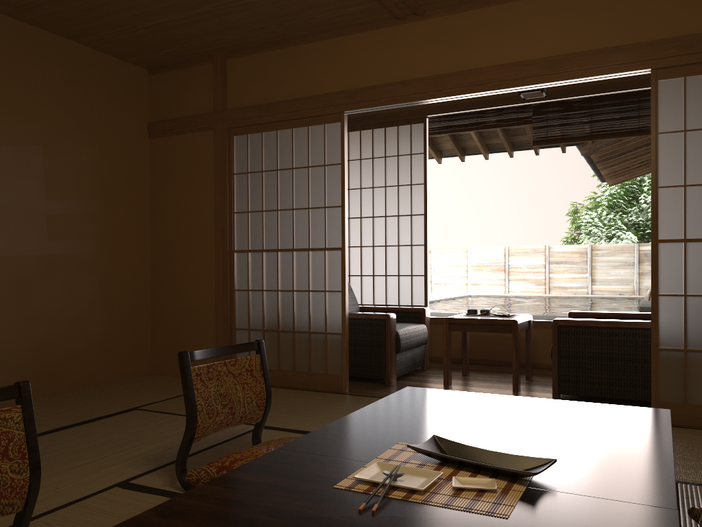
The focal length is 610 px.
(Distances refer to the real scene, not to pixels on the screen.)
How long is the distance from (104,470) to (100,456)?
222 mm

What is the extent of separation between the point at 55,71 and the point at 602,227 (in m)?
13.5

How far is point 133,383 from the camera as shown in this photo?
4636 mm

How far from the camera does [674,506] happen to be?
4.19 feet

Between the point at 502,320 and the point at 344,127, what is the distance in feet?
5.69

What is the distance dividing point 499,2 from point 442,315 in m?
3.32

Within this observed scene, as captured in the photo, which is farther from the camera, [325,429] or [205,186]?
[205,186]

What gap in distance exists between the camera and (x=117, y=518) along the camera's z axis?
2.11 meters

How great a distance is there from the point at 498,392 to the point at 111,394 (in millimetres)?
2671

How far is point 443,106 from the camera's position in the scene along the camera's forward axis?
220 inches

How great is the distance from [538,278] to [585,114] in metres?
6.38

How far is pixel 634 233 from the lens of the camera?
1435 centimetres

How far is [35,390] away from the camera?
13.4 ft

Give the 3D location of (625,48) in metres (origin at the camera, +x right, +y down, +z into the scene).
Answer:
(1.52, -1.25, 3.36)

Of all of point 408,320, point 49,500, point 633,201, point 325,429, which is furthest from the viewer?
point 633,201

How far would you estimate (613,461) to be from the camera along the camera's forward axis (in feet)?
5.16

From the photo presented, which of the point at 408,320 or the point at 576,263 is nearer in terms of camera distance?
the point at 408,320

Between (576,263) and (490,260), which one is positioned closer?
(576,263)

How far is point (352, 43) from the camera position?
4.14 meters

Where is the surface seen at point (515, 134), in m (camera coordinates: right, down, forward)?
(1.81, -1.56, 6.69)

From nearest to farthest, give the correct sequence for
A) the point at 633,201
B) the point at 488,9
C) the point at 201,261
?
the point at 488,9 → the point at 201,261 → the point at 633,201

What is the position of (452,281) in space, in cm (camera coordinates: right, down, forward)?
(198, 12, 1189)

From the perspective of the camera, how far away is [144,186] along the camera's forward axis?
16.2 ft
